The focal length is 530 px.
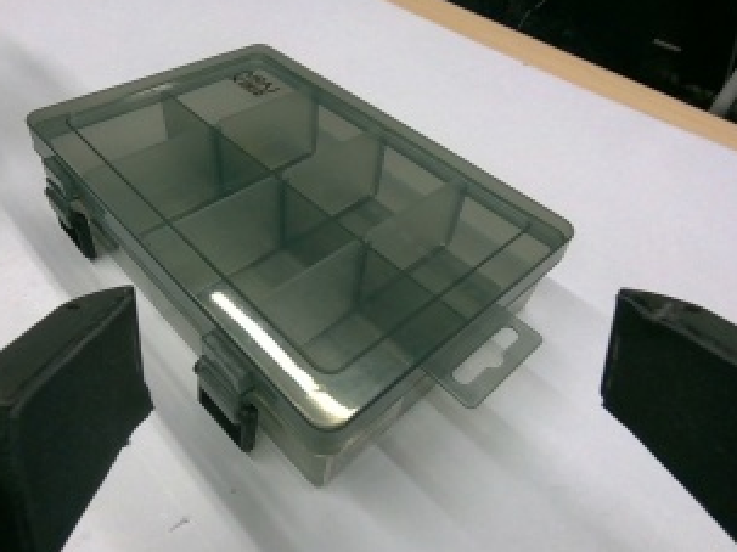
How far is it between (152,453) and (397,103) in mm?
268

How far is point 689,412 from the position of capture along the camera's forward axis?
0.266ft

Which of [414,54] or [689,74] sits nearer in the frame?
[414,54]

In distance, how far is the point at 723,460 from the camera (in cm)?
7.6

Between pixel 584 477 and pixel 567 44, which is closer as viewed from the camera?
pixel 584 477

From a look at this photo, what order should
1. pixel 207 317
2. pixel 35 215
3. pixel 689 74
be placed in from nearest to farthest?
pixel 207 317 < pixel 35 215 < pixel 689 74

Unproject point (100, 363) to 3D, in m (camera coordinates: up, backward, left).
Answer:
(-0.013, -0.074, 0.039)

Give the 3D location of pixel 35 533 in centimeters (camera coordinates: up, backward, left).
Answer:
(-3.0, -5.8, 3.9)

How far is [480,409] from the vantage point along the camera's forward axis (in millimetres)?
202

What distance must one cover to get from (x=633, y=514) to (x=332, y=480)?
0.333ft

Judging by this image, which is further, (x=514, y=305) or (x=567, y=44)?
(x=567, y=44)

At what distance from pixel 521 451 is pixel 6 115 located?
1.071 ft

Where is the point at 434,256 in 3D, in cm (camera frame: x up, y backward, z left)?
(0.9, -24.9, -3.0)

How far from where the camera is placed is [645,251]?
277 mm

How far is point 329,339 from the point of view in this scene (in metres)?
0.213

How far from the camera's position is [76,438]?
0.221ft

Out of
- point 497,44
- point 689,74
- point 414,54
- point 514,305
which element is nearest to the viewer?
point 514,305

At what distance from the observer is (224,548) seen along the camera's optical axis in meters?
0.157

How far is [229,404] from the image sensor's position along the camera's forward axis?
0.160m

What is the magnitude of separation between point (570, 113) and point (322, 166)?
0.217 m

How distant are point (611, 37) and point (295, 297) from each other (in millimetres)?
2098

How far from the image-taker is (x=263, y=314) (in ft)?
0.533

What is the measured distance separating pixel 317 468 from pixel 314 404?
0.104 ft
